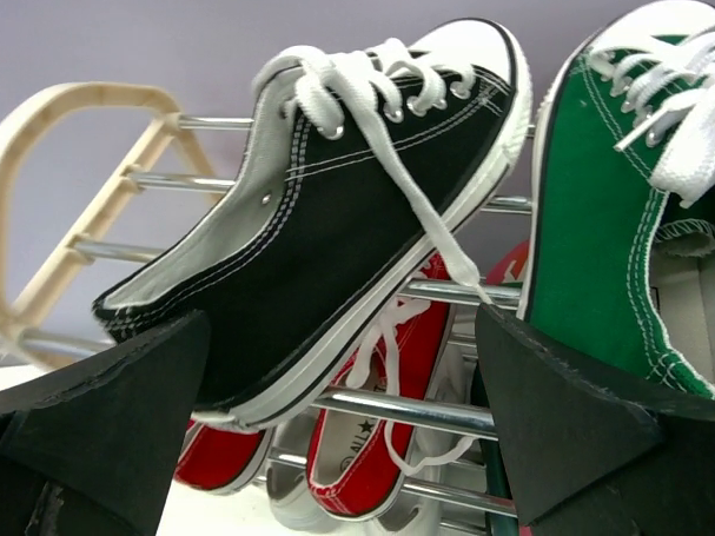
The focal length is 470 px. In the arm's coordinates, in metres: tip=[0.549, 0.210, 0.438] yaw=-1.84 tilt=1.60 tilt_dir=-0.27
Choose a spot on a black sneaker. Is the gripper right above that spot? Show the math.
Black sneaker: at (331, 205)
Where the gripper would land: (344, 328)
Offset right in the picture: about 0.001 m
Offset up in the picture: about 0.030 m
Picture right, in the arm's axes = (cos(yaw), sin(yaw)) = (cos(-1.84), sin(-1.84)) = (-0.266, -0.964)
Picture up, in the arm's axes = (-sin(yaw), cos(yaw)) = (0.964, -0.266)
Move = offset right * picture right + offset up * picture up = 0.001 * (-0.266, -0.964) + 0.030 * (0.964, -0.266) = (0.029, -0.009) m
Target = tip + move = (0.549, 0.210) + (0.029, -0.009) = (0.578, 0.201) m
Length of the move = sqrt(0.029^2 + (-0.009)^2) = 0.030 m
Lined up (within 0.02 m)? 0.030 >= 0.02, so no
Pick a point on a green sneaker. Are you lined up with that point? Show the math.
Green sneaker: at (602, 230)
Where the gripper would land: (344, 328)
Offset right in the picture: about 0.091 m
Offset up in the picture: about 0.028 m
Picture right, in the arm's axes = (cos(yaw), sin(yaw)) = (cos(-1.84), sin(-1.84)) = (-0.266, -0.964)
Picture up, in the arm's axes = (-sin(yaw), cos(yaw)) = (0.964, -0.266)
Move = offset right * picture right + offset up * picture up = 0.091 * (-0.266, -0.964) + 0.028 * (0.964, -0.266) = (0.003, -0.095) m
Target = tip + move = (0.549, 0.210) + (0.003, -0.095) = (0.552, 0.115) m
Length of the move = sqrt(0.003^2 + (-0.095)^2) = 0.095 m
Lined up (within 0.02 m)? 0.095 >= 0.02, so no
